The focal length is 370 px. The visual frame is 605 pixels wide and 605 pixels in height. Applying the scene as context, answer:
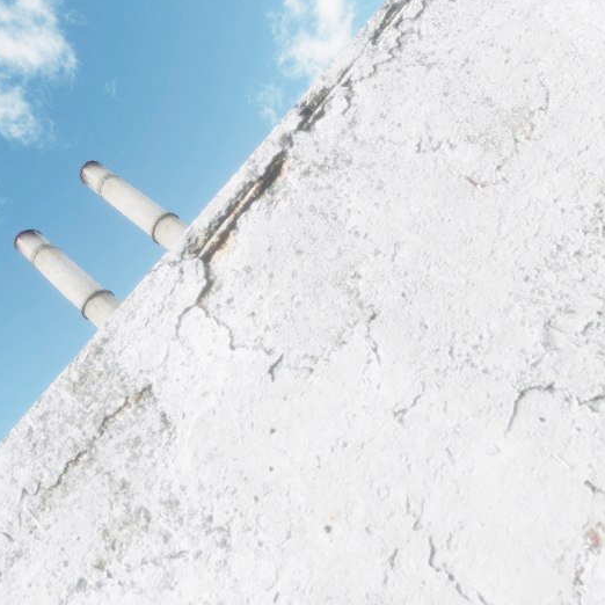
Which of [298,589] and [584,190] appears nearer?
[298,589]

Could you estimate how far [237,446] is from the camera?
5.62 feet

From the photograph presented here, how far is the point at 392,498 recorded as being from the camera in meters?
1.57

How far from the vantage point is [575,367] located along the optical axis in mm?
1632

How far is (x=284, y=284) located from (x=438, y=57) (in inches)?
64.3

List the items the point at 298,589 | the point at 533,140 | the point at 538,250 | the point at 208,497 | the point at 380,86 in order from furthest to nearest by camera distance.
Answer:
1. the point at 380,86
2. the point at 533,140
3. the point at 538,250
4. the point at 208,497
5. the point at 298,589

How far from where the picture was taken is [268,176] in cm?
213

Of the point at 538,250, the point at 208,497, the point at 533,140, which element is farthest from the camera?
the point at 533,140

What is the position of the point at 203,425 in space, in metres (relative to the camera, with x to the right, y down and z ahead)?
(-0.48, 0.59, 1.76)

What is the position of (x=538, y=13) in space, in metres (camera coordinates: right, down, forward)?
(1.36, -1.67, 2.21)

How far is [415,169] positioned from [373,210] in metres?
0.32

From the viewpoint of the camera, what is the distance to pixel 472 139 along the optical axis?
79.8 inches

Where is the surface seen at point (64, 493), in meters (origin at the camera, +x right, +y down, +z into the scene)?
(-1.16, 0.93, 1.75)

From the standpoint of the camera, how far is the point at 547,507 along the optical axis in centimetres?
150

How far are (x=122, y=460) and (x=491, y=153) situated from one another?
2433 mm

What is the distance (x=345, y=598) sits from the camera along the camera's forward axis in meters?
1.48

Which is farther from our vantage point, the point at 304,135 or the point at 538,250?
the point at 304,135

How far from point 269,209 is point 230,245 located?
30 cm

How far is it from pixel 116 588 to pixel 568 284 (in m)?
2.45

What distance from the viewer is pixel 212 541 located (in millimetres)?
1606

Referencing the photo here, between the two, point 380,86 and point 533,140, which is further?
point 380,86

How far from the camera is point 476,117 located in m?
2.06

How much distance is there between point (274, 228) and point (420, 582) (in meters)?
1.73
